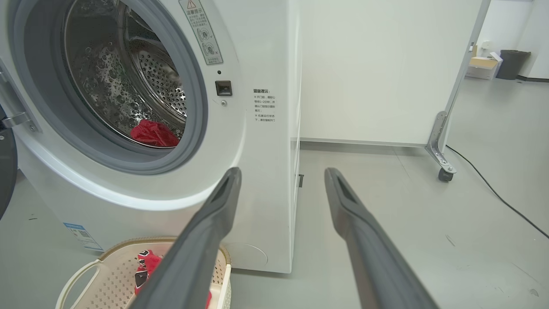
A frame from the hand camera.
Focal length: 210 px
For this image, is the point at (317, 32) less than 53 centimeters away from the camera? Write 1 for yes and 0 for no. 0
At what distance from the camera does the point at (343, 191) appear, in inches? Estimated at 3.5 inches.
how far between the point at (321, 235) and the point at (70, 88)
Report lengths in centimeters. My estimate is 65.9 centimeters.
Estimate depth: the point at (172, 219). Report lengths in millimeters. The camera is 423 millimeters from the point at (172, 219).
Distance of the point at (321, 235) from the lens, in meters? Around 0.603 meters.
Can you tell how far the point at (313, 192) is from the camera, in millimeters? I'd say 759 millimeters.
